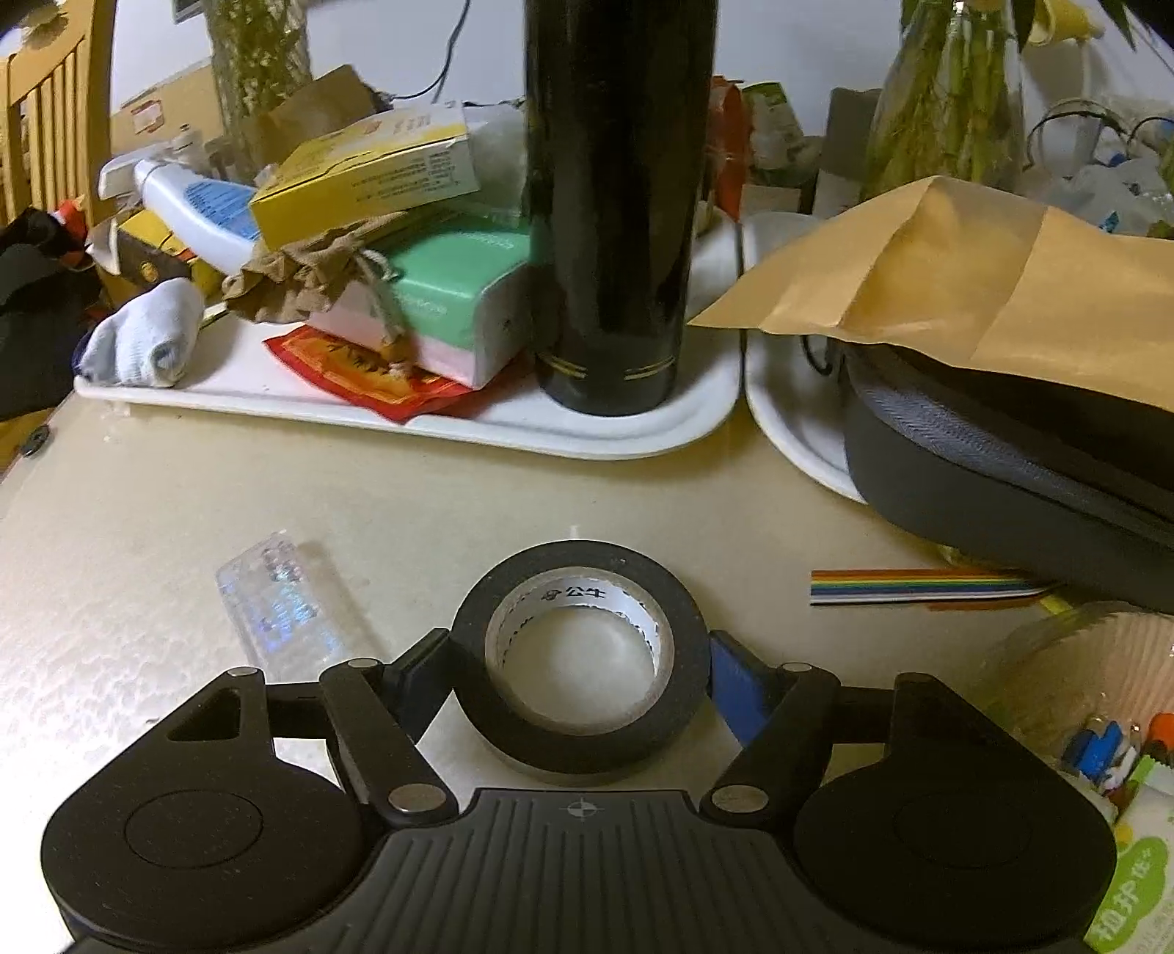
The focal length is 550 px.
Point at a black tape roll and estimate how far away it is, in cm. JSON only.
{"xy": [560, 574], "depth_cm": 15.2}
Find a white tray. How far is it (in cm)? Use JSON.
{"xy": [234, 376], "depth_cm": 25.1}
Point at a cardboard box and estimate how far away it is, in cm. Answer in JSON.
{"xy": [397, 160], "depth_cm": 17.8}
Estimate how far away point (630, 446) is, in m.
0.19
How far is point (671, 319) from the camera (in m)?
0.20
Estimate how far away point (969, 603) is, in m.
0.17
